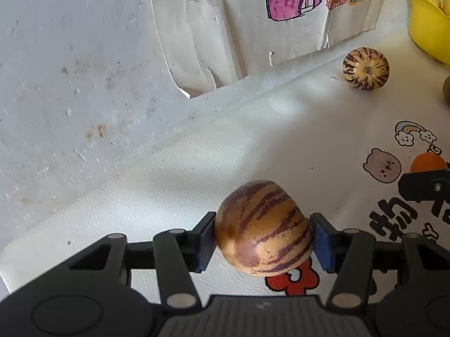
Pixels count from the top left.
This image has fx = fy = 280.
distance from camera to the round striped melon at 262,232 (cm): 11.9
width of the round striped melon at 262,232 in scene (cm): 4.2
